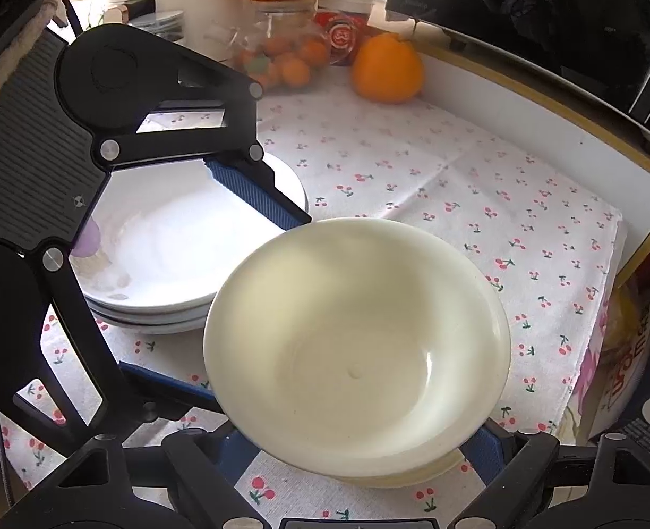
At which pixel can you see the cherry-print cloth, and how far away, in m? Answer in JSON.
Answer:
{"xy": [465, 189], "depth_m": 0.377}

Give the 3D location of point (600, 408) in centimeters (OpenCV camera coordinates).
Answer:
(47.8, 23.8, 53.5)

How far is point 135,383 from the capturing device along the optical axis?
12.3 centimetres

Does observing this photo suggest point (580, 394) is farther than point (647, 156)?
No

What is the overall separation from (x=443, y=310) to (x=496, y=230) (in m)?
0.227

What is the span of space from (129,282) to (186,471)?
0.197m

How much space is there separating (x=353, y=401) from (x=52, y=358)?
0.204 meters

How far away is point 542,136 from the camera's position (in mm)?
450

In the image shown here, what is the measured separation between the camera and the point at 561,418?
0.688 ft

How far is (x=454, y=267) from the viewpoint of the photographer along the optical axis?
14.9 centimetres

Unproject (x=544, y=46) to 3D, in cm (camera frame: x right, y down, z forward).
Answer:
(24.1, -26.2, 35.6)

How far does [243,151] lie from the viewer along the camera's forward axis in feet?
0.500

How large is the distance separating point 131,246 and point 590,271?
0.393 m

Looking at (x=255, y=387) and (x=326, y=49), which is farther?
(x=326, y=49)

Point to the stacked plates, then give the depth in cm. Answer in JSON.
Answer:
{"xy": [168, 268], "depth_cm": 26.2}

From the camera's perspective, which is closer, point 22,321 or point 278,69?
point 22,321

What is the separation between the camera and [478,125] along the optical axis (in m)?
0.499

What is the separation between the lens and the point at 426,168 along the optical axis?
0.394 metres

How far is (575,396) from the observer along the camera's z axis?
224mm
